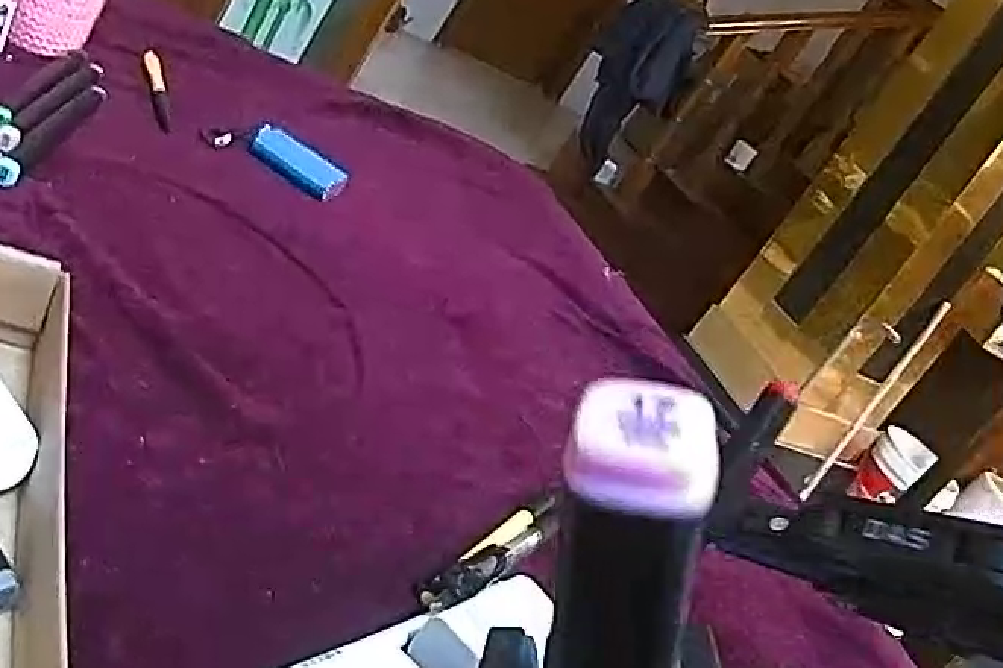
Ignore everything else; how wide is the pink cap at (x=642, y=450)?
1.3 centimetres
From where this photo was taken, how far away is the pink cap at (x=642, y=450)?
8.1 centimetres
